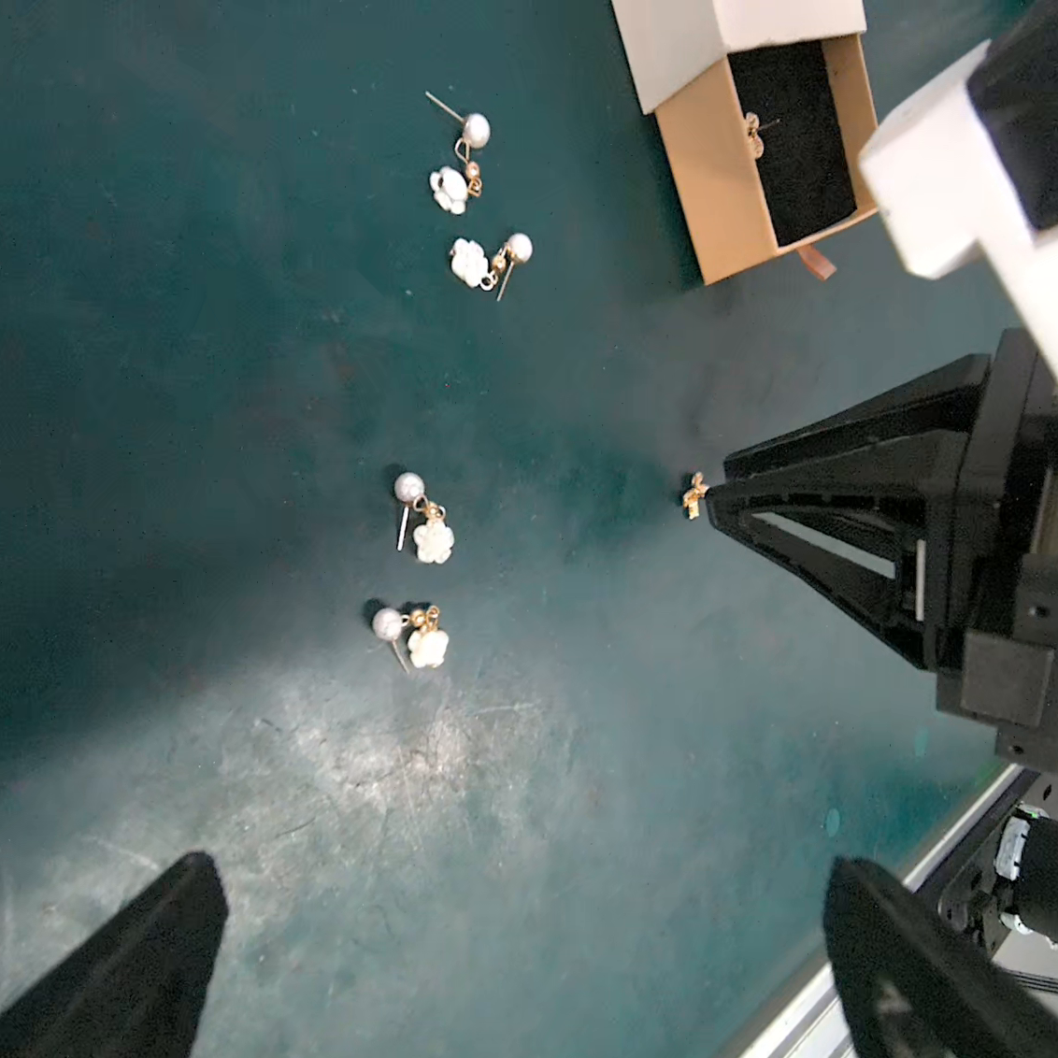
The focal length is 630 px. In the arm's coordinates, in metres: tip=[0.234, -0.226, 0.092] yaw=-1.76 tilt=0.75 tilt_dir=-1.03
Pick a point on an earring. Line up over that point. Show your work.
Earring: at (433, 539)
Spot straight below the gripper: (350, 759)
Error right in the picture ~ 0.021 m
Error up in the picture ~ 0.053 m
Picture right, in the arm's axes = (cos(yaw), sin(yaw)) = (cos(-1.76), sin(-1.76)) = (-0.188, -0.982)
Picture up, in the arm's axes = (-sin(yaw), cos(yaw)) = (0.982, -0.188)
Move = error right * picture right + error up * picture up = 0.021 * (-0.188, -0.982) + 0.053 * (0.982, -0.188) = (0.048, -0.031) m
Goal = tip + move = (0.234, -0.226) + (0.048, -0.031) = (0.282, -0.257) m
Length of the move = sqrt(0.048**2 + (-0.031)**2) = 0.057 m
Lined up already (within 0.02 m)? 0.057 >= 0.02, so no
